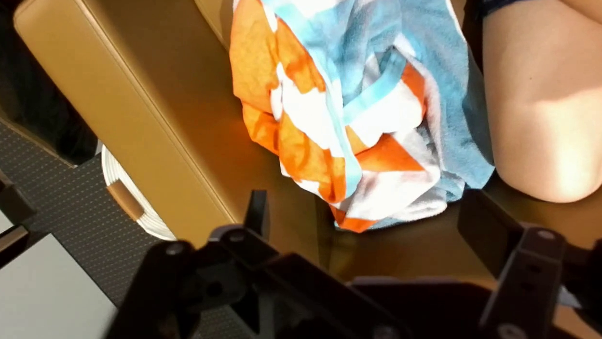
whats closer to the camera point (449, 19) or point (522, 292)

point (522, 292)

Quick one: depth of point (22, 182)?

1405 millimetres

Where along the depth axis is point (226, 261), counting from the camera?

109 millimetres

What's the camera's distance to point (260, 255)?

105 millimetres

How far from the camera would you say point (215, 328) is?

1537 millimetres

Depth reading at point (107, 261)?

1509 millimetres

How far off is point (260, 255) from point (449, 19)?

508 millimetres

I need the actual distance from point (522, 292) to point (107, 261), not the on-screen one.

1714 millimetres

